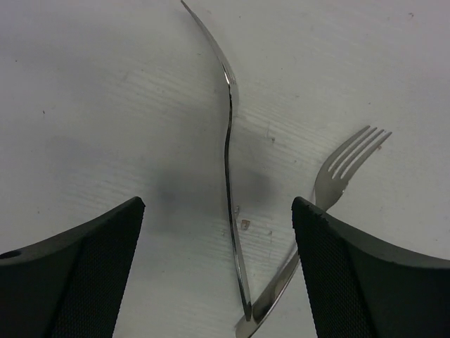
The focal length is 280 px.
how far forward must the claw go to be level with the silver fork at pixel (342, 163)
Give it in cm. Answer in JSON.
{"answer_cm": 3.6}

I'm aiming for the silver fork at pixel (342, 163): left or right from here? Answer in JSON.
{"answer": "right"}

